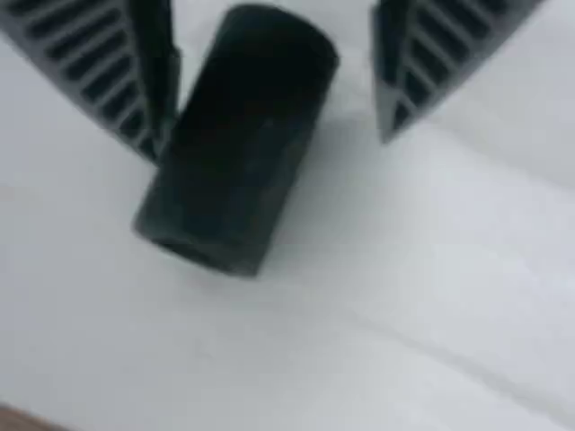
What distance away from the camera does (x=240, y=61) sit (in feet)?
0.303

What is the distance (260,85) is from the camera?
3.64 inches

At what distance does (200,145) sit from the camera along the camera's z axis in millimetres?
94

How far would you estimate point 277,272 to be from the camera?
13.5cm

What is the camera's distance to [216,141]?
9.3 centimetres

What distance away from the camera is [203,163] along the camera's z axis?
0.306 feet

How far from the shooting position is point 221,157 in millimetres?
93

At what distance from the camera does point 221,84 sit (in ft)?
0.306

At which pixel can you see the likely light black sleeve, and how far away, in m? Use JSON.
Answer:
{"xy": [235, 143], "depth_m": 0.093}
